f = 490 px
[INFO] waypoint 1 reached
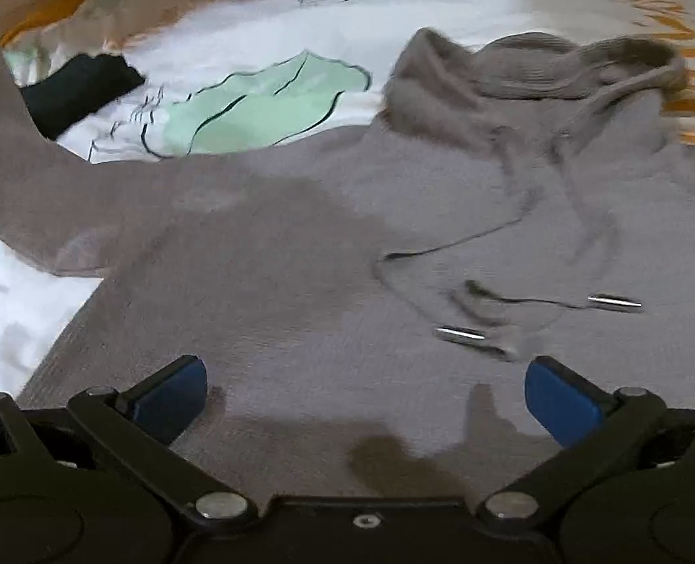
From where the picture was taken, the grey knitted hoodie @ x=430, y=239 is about 9.4 in away.
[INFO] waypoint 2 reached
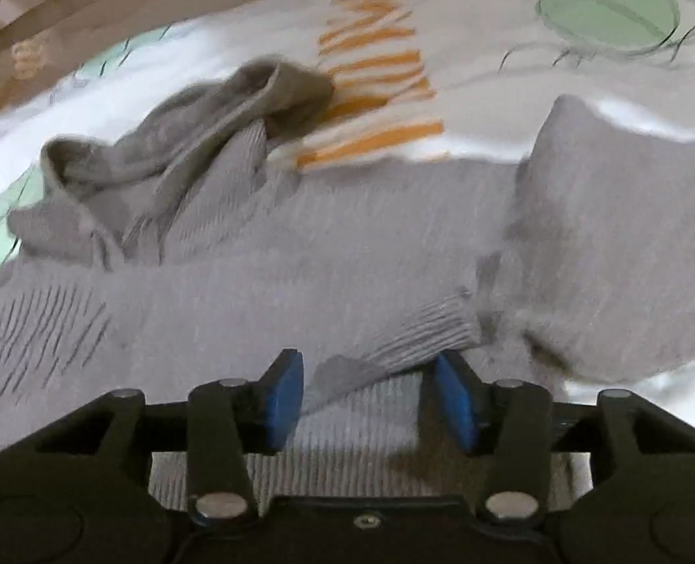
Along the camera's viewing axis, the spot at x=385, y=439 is 5.8 in out.
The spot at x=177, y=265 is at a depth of 9.6 in.
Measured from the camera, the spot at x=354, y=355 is 6.7 in away.
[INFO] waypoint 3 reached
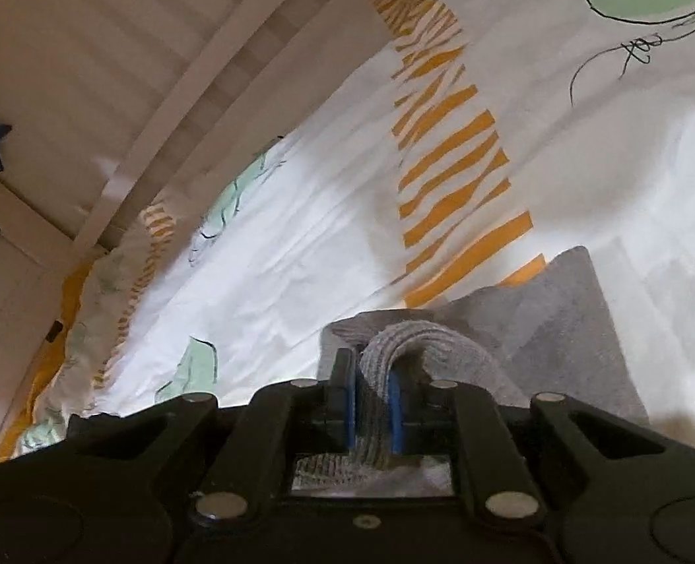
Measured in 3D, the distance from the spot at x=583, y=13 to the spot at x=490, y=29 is 4.7 in.
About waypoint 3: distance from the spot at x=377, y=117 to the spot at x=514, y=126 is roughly 8.9 in
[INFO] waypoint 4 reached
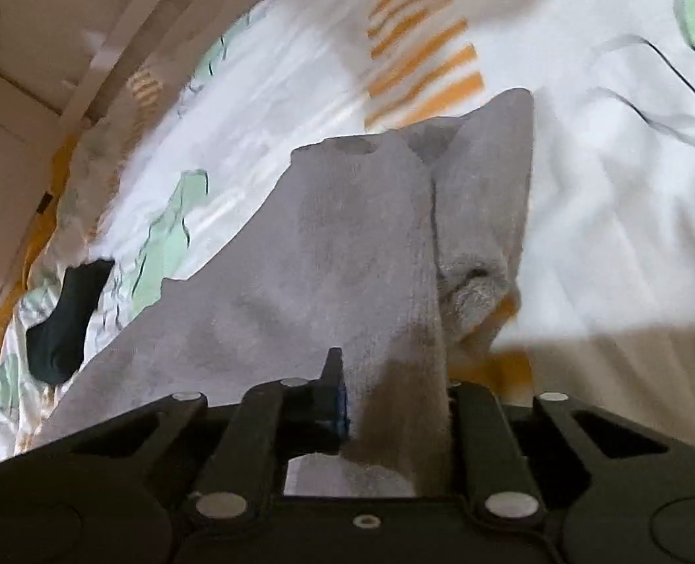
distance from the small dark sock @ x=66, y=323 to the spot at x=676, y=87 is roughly 32.8 in
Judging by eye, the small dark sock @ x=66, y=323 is 28.2 in from the camera.
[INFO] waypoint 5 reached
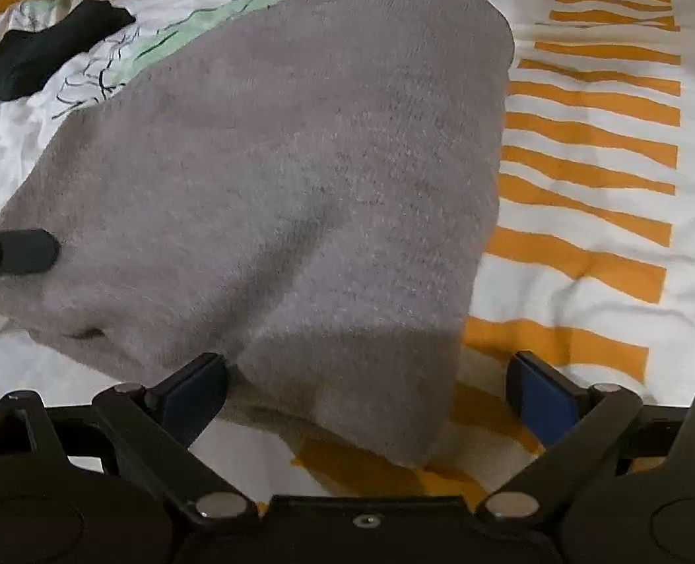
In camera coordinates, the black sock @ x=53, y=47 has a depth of 21.6 in.
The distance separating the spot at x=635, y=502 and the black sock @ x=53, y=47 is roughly 30.1 in.
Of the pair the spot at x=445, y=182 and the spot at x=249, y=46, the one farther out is the spot at x=249, y=46.
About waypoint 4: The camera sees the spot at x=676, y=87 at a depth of 5.7 in.
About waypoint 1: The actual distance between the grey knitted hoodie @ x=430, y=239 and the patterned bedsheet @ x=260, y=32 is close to 19.4 in.
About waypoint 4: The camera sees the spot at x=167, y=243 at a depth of 21.4 in.
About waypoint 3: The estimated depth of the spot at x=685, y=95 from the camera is 7.0 in.
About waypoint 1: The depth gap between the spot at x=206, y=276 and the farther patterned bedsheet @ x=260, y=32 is 13.4 in.
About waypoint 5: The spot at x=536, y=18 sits 11.6 in from the camera.
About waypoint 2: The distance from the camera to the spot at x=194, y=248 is 10.0 in.
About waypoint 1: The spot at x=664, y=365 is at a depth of 6.3 in.
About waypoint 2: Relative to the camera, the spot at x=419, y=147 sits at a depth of 10.6 in.
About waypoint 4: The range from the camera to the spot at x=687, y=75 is 5.6 in.
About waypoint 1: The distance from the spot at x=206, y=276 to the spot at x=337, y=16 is 18.8 in.
